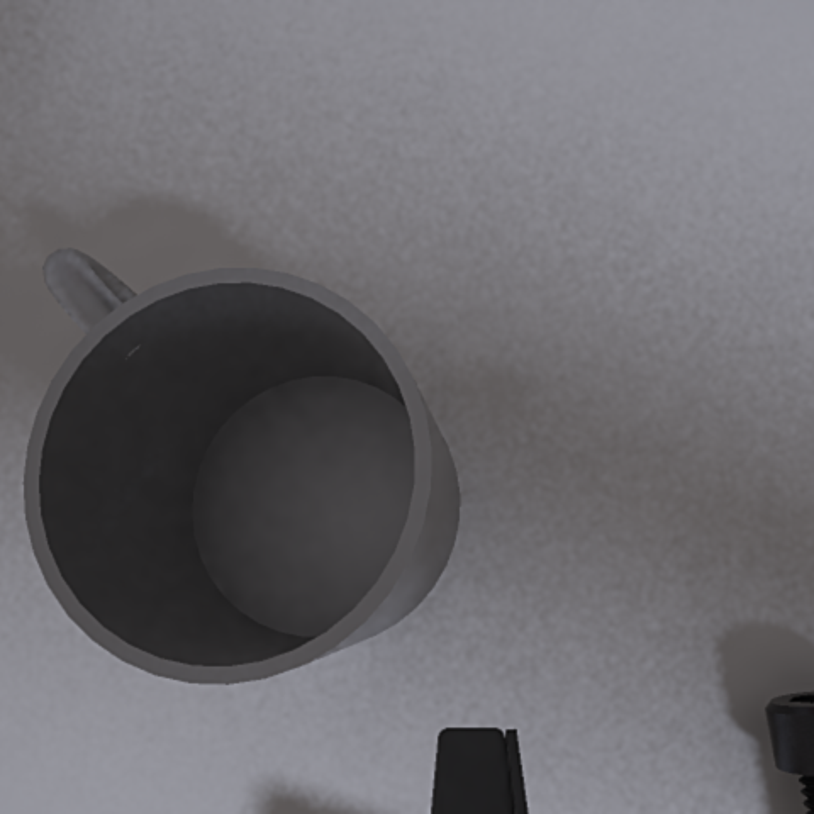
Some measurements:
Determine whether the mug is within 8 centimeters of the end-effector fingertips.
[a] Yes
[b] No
b

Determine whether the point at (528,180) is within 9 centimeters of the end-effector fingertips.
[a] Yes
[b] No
b

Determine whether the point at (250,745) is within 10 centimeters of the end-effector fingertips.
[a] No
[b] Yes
a

